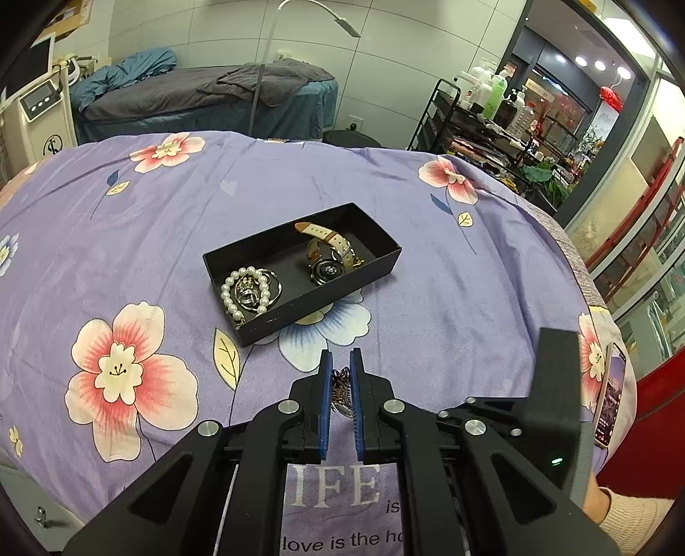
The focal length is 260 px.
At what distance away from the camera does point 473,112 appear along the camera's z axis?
0.685 meters

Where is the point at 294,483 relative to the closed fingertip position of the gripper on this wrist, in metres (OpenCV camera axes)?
(-0.037, 0.119, 0.032)

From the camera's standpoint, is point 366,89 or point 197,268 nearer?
point 197,268

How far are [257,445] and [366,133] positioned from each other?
1.611m

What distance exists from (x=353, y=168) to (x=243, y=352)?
0.380 meters

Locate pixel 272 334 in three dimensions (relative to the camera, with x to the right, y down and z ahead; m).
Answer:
(-0.068, 0.045, 0.246)

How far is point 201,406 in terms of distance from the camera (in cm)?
18.3

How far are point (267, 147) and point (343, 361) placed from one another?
447mm

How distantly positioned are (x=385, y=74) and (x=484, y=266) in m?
1.308

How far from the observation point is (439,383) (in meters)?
0.235

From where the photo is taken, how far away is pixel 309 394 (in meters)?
0.090

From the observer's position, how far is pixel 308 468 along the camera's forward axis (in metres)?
0.174

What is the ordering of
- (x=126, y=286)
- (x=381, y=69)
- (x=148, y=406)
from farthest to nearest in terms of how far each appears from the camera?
(x=381, y=69) → (x=126, y=286) → (x=148, y=406)

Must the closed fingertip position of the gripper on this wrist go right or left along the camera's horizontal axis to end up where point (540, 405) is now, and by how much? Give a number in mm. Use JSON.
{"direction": "right", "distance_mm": 76}

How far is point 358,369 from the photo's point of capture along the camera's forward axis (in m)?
0.103

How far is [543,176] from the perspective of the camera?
5.302 feet

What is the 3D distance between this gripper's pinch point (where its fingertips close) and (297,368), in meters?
0.113

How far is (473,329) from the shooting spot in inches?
10.99

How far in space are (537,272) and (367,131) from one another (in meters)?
1.360

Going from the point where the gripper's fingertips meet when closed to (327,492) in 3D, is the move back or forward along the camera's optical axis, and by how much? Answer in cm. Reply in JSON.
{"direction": "forward", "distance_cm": 3.2}

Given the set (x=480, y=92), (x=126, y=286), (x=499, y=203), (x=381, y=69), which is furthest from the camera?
(x=381, y=69)

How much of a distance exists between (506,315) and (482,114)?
78.9 cm

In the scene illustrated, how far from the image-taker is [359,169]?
45.5 cm

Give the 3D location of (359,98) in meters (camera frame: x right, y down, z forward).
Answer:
(0.098, -1.066, 1.190)

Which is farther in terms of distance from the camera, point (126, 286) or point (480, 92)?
point (480, 92)

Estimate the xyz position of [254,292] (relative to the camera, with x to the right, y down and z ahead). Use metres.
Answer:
(-0.091, 0.004, 0.262)

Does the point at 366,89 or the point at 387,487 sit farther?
the point at 366,89
